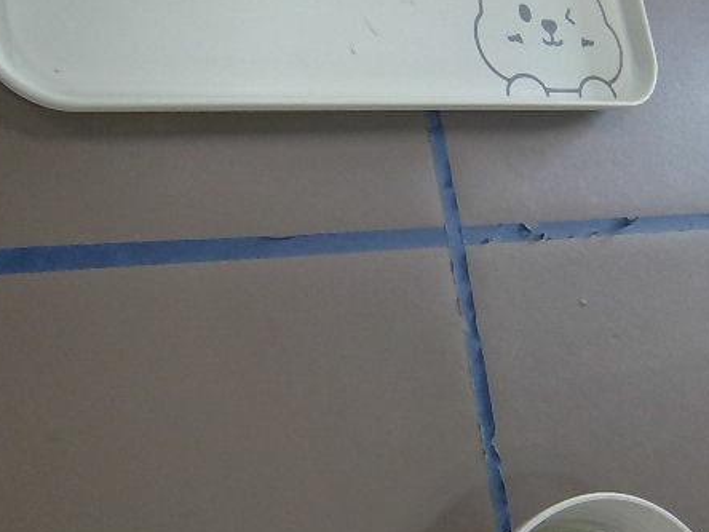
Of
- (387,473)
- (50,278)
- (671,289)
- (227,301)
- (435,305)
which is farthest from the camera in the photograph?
(671,289)

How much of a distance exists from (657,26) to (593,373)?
0.780 ft

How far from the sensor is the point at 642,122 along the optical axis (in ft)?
1.534

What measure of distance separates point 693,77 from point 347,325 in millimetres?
318

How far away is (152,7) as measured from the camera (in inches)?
12.37

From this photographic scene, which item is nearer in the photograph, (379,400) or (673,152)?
(379,400)

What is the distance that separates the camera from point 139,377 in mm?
281

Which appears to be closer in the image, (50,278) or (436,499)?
(50,278)

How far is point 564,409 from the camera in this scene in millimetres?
389

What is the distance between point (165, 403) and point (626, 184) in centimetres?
30.2

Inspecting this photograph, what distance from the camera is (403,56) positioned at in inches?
14.90

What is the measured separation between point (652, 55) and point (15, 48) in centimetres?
36.6

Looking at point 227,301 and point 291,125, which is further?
point 291,125

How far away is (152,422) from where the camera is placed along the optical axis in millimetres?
280

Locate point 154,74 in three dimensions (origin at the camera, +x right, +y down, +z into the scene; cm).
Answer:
(-8.3, -7.9, 30.8)

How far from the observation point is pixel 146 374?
0.283 metres

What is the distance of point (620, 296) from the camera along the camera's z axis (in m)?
0.427

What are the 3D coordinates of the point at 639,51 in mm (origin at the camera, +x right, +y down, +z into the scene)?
(174, -131, 473)

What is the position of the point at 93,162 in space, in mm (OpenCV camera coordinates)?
(-103, -41, 289)

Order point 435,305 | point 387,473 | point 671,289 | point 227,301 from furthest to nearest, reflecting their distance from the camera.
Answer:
point 671,289
point 435,305
point 387,473
point 227,301

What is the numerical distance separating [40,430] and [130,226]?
0.085 metres

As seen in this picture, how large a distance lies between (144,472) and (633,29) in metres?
0.391

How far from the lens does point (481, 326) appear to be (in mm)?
372
